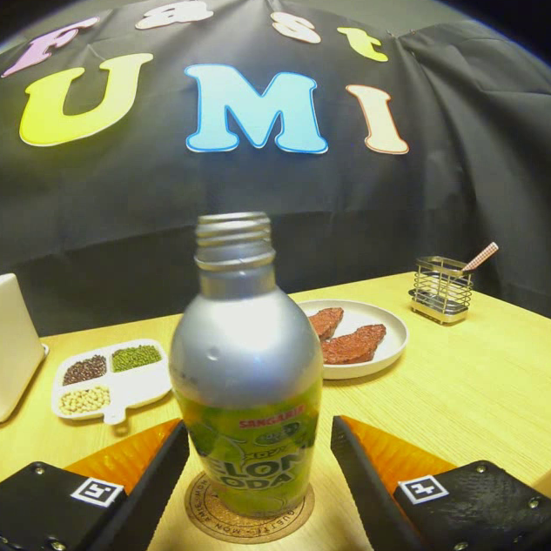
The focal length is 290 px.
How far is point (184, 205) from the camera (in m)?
0.51
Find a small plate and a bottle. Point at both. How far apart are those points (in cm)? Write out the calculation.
Small plate: pixel (363, 314), depth ≈ 41.2 cm
Bottle: pixel (247, 353), depth ≈ 8.8 cm
Gap across the image ≈ 15.8 cm
Depth gap = 41.2 - 8.8 = 32.4 cm
Straight-line distance = √(gap across the image² + depth gap²) = √(15.8² + 32.4²) = 36.0 cm
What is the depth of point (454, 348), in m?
0.31
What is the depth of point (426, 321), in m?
0.40
